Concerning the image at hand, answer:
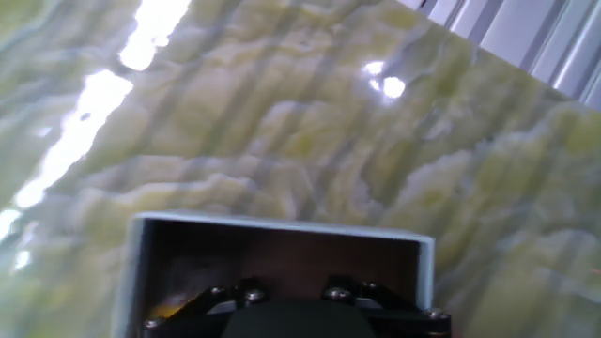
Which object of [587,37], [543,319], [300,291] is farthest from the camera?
[587,37]

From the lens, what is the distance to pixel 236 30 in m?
0.294

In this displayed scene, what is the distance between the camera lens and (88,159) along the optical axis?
0.936 feet

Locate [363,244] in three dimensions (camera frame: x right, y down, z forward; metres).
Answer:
(0.035, 0.046, 0.248)

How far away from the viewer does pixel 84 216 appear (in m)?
0.281

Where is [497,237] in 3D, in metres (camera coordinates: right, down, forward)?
(0.125, 0.046, 0.274)

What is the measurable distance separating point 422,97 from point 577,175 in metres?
0.112

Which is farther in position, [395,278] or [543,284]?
[543,284]

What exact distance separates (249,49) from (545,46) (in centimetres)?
20.1

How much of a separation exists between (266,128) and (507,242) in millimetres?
173

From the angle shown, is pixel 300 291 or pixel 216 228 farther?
pixel 216 228

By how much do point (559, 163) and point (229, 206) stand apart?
0.218 meters

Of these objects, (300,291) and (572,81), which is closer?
(300,291)

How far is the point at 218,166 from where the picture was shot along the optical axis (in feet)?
0.928

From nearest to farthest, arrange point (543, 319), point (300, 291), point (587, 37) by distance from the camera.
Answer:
1. point (300, 291)
2. point (543, 319)
3. point (587, 37)

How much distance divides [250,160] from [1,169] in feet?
0.550

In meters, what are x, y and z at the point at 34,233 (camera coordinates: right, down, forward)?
(-0.177, 0.045, 0.280)

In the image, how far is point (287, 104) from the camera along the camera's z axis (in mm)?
287

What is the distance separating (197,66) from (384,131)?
0.135 metres

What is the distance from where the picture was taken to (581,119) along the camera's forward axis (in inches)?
11.08

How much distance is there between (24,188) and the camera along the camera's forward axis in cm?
28.4

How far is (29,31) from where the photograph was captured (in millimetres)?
298

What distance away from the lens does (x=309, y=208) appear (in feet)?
0.914
